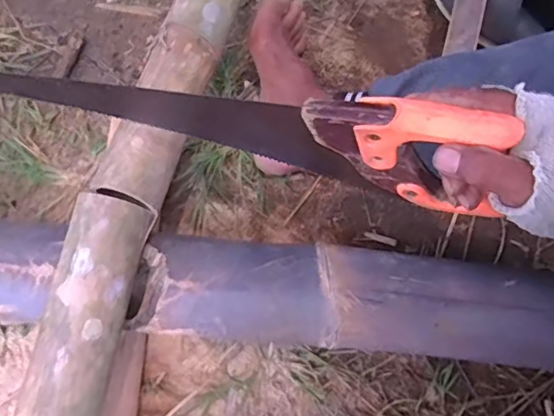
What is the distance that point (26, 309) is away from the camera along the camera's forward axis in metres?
0.52

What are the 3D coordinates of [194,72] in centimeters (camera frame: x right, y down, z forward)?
(-8.2, -13.5, 52.4)

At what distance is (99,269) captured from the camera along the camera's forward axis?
465 millimetres

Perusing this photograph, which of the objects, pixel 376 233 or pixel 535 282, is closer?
pixel 535 282

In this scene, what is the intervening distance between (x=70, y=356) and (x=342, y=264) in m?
0.25

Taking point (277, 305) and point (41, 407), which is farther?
point (277, 305)

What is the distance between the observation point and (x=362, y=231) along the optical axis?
2.096ft

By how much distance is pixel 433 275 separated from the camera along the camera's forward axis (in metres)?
0.52

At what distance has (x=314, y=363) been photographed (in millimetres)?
597

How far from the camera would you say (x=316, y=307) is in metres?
0.51

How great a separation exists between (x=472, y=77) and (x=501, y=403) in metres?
0.35

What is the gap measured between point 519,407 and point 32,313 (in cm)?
50.8

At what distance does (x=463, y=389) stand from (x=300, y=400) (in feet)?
0.58

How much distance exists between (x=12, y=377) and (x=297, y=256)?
0.38m

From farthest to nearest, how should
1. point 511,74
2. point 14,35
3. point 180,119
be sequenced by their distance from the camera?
1. point 14,35
2. point 511,74
3. point 180,119

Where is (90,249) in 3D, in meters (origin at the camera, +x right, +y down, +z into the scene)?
(-0.159, 0.034, 0.465)

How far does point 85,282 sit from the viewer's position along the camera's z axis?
460 millimetres

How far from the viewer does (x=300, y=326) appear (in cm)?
50.9

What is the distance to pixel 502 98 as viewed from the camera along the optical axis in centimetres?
33.5

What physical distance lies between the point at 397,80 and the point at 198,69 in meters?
0.21

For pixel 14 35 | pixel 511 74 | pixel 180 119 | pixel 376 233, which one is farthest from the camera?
pixel 14 35

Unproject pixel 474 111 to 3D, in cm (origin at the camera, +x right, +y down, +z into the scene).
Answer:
(12.7, -6.2, 33.6)

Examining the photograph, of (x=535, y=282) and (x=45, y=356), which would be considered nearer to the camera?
(x=45, y=356)
